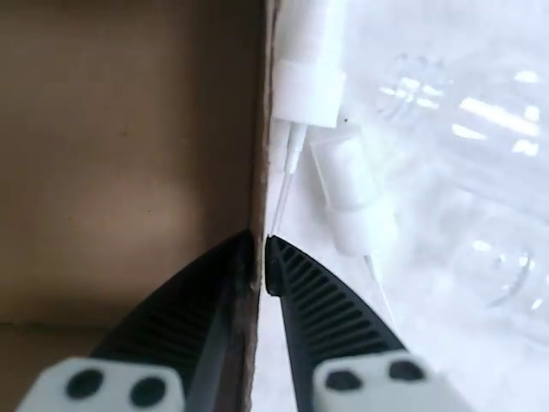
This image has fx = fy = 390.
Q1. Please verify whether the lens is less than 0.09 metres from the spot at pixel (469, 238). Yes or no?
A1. no

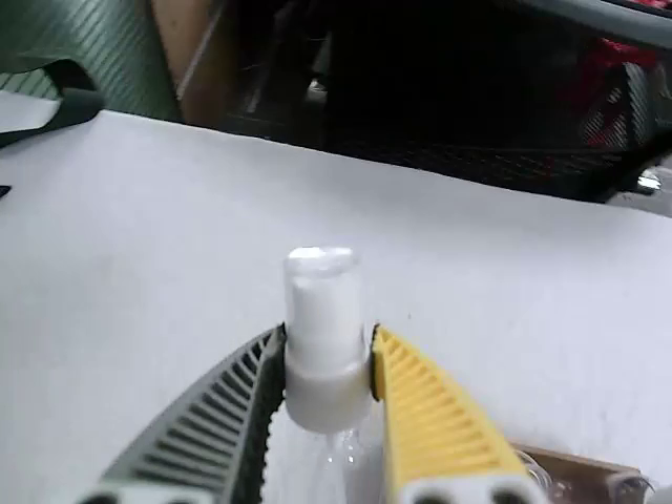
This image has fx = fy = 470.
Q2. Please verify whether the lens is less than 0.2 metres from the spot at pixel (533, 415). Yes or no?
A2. no

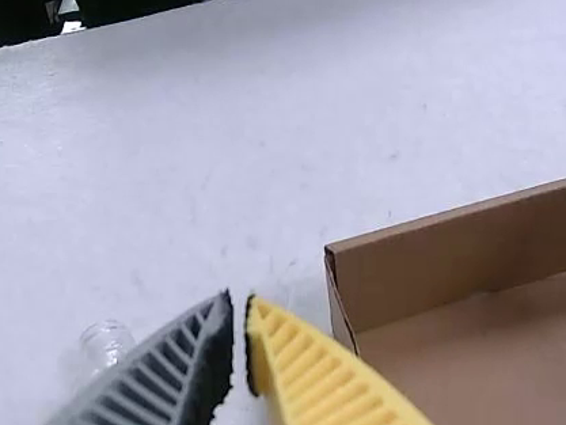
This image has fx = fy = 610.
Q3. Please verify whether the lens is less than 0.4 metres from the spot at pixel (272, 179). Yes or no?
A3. yes

